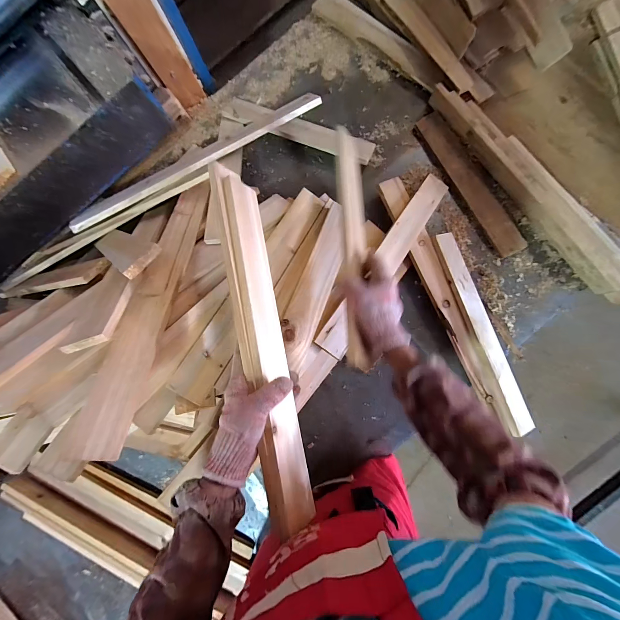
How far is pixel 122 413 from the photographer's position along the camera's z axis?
34.9cm

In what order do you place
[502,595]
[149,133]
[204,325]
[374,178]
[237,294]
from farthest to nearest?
[374,178], [149,133], [204,325], [237,294], [502,595]

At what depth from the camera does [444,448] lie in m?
0.354

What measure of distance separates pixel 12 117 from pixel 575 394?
195.2 cm

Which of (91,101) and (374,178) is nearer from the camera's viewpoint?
(91,101)

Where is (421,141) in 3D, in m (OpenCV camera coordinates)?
(0.278, -0.422, 0.695)

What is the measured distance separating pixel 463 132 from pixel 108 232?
2.850 feet

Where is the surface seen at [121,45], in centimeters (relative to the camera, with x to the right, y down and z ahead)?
(-37.0, -51.9, 54.5)

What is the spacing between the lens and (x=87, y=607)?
2.134 ft

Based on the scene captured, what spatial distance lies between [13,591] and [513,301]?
1397mm

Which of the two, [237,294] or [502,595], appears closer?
[502,595]

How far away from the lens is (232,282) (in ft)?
1.263

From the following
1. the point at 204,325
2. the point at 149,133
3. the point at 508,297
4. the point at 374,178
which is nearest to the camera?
the point at 204,325

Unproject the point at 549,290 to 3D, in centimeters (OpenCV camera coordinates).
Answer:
(53.7, -4.5, 62.2)

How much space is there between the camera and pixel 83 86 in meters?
0.494

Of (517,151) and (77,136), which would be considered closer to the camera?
(77,136)

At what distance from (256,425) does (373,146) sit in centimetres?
69.4

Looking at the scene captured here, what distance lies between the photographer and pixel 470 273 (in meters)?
0.644

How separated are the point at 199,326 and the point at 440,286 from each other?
506 millimetres

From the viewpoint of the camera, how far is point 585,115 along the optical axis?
66.8 cm

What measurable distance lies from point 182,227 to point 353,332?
0.389m

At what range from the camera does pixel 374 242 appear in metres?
0.619

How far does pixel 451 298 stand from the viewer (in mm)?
614
